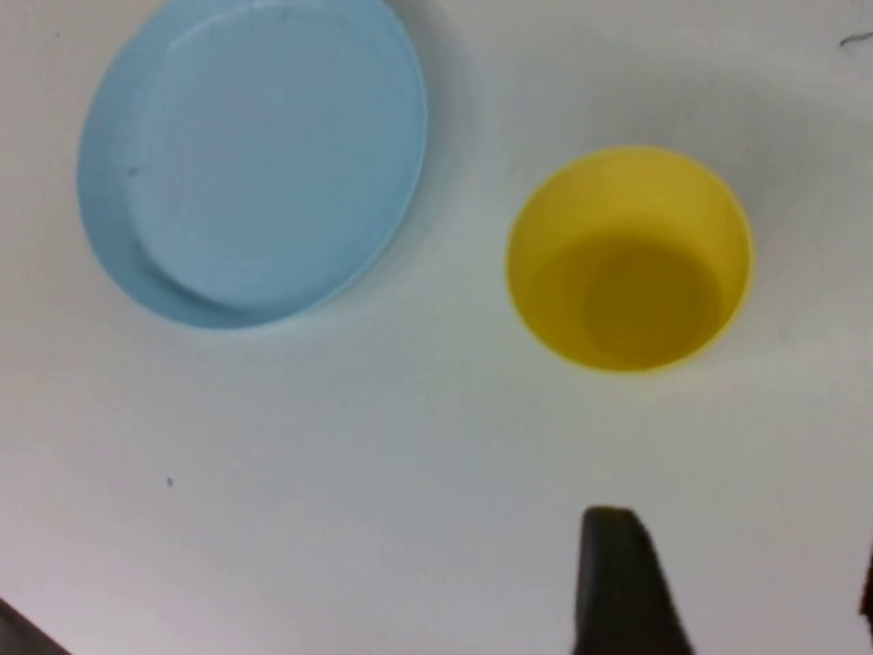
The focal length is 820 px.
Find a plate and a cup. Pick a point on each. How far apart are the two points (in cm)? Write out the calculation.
Plate: at (253, 158), depth ≈ 42.2 cm
Cup: at (628, 261), depth ≈ 35.4 cm
Difference in the image plane ≈ 18.5 cm
Depth difference = 42.2 - 35.4 = 6.8 cm
Total distance = √(difference in the image plane² + depth difference²) = √(18.5² + 6.8²) = 19.7 cm
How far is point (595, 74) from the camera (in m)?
0.385
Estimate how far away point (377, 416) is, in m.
0.381
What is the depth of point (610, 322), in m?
0.352
